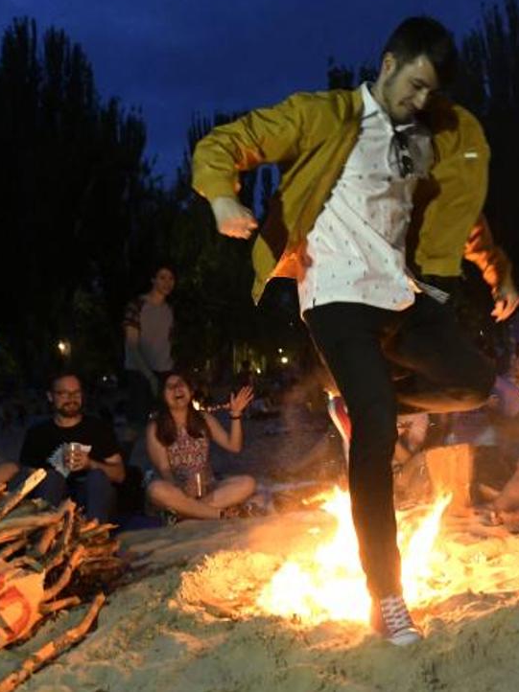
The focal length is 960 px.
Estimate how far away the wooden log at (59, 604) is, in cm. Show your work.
Edges: (40, 609), (82, 601)
Physical size ≈ 15.6 cm
Apparent size = √((82 − 40)² + (609 − 601)²) = 43 px
Depth = focal length × physical size / apparent size = 960 × 15.6 / 43 = 348.3 cm
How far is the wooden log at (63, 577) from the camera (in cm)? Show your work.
Edges: (84, 546), (45, 601)
Physical size ≈ 25.3 cm
Apparent size = √((84 − 45)² + (601 − 546)²) = 67 px
Depth = focal length × physical size / apparent size = 960 × 25.3 / 67 = 362.5 cm
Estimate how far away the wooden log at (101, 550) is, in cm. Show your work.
Edges: (85, 550), (120, 548)
Physical size ≈ 14.2 cm
Apparent size = √((120 − 85)² + (550 − 548)²) = 35 px
Depth = focal length × physical size / apparent size = 960 × 14.2 / 35 = 389.5 cm
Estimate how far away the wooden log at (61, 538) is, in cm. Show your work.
Edges: (73, 502), (51, 565)
Physical size ≈ 25.7 cm
Apparent size = √((73 − 51)² + (565 − 502)²) = 67 px
Depth = focal length × physical size / apparent size = 960 × 25.7 / 67 = 368.2 cm
